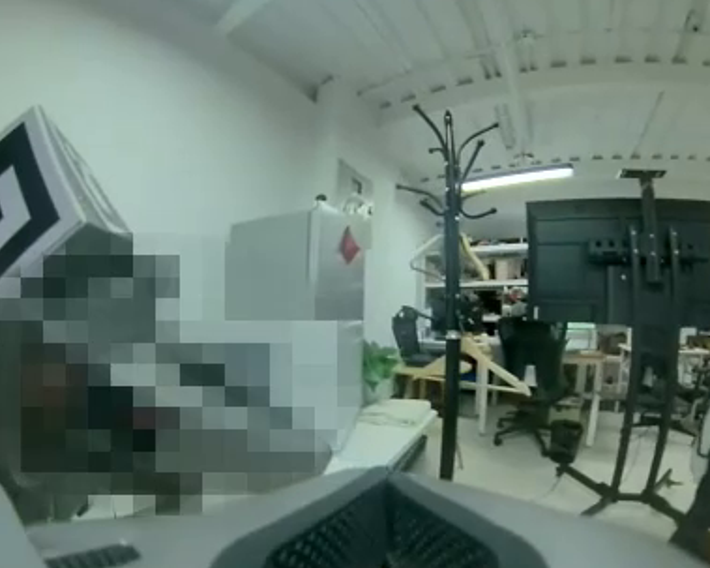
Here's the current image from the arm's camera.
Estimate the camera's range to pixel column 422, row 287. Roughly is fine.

about 356 cm

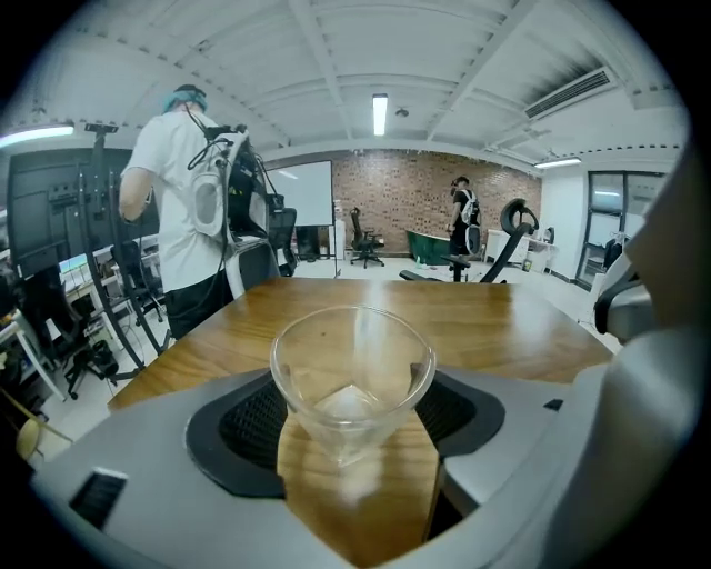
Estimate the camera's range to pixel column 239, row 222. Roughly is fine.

about 58 cm

